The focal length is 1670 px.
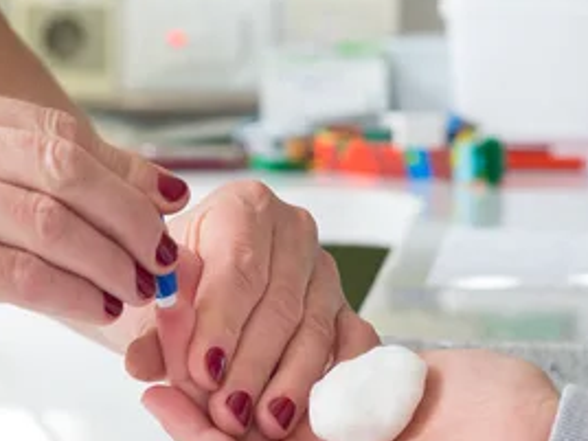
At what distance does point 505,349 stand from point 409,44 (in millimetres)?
1596

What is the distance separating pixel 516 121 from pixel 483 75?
8 centimetres

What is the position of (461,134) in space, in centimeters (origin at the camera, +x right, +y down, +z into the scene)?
(22, -11, 215)

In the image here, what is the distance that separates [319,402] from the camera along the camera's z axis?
2.78 ft

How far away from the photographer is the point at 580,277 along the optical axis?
46.8 inches

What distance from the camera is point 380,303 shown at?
1083 mm

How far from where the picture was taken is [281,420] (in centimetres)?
85

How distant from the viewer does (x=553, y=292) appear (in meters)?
1.13

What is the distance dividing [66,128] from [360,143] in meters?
1.43

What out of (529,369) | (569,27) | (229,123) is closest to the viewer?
(529,369)

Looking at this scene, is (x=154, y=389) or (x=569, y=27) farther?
(x=569, y=27)

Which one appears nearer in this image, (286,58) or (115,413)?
(115,413)

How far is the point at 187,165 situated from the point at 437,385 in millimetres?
1355

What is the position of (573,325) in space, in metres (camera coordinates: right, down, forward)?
(0.17, 0.06, 1.02)

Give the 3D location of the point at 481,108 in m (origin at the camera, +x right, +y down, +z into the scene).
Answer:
(0.25, -0.15, 2.26)

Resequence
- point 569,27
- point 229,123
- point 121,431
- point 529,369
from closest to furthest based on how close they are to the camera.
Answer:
1. point 529,369
2. point 121,431
3. point 569,27
4. point 229,123

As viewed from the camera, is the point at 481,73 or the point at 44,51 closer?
the point at 481,73

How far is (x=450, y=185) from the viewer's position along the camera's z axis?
77.4 inches

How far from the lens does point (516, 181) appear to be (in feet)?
6.59

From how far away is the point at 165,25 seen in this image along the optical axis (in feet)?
10.7

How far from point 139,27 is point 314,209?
1352 millimetres

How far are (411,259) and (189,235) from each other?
370 millimetres

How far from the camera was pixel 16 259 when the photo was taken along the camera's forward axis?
66 centimetres
